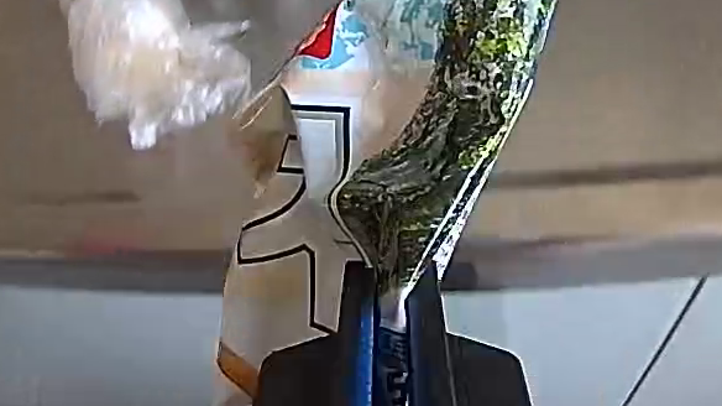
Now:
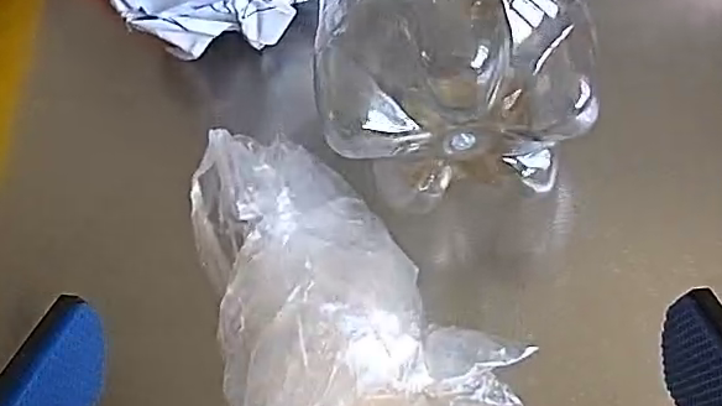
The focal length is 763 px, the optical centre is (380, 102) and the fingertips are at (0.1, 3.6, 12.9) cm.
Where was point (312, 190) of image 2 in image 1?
out of view
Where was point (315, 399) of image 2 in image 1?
[115, 59]
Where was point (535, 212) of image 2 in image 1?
out of view
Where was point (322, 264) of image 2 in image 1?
out of view
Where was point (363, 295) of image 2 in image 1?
out of view
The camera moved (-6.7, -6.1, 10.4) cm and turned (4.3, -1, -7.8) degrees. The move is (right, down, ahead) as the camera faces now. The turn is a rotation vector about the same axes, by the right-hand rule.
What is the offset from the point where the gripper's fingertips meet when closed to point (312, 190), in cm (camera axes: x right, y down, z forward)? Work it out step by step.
In image 1: out of view, so can't triangulate
Estimated depth ≈ 15.4 cm
Right of the camera = (x - centre x) · depth / focal length = (312 - 380) · 15.4 / 763 = -1.4 cm
Down from the camera = (y - centre y) · depth / focal length = (190 - 102) · 15.4 / 763 = 1.8 cm
From the fingertips = (right, down, depth) - fingertips = (-1.4, 1.8, 15.4) - (0.1, 3.6, 12.9) = (-1.5, -1.8, 2.5) cm
Between the fingers? no
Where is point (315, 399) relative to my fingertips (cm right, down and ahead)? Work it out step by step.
In image 1: (115, 59)
Lens distortion: significant, but it mostly cancels in the depth
Without the rotation = (115, 59) rotated by (-4.3, 1, 7.8) degrees = (135, 82)
Shift in y = 82 - 399 = -317 px
Pixels from centre = 82 - 102 = -20 px
Depth = (focal length · move down - pixels from centre · move ahead) / shift = (763 · (-6.1) - (-20) · 10.4) / (-317) = (-4654.3 - (-208)) / (-317) = -4446.3 / (-317) = 14.0 cm
Right of the camera ≈ -1.3 cm
Down from the camera ≈ 5.8 cm
From the fingertips = (right, down, depth) - fingertips = (-1.3, 5.8, 14.0) - (0.1, 3.6, 12.9) = (-1.4, 2.2, 1.1) cm
Between the fingers? no
